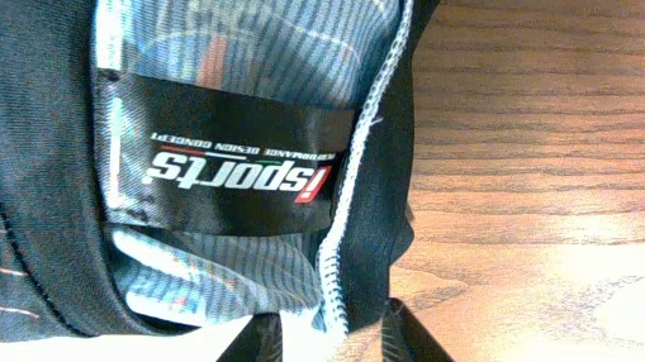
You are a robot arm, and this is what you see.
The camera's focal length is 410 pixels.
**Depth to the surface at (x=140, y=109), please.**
Roughly 0.070 metres.

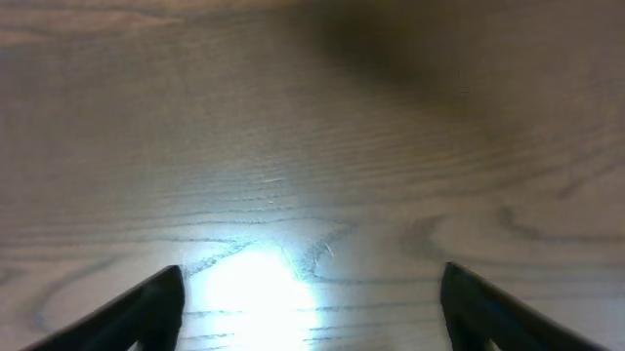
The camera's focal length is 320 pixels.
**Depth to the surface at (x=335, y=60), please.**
Roughly 0.247 metres.

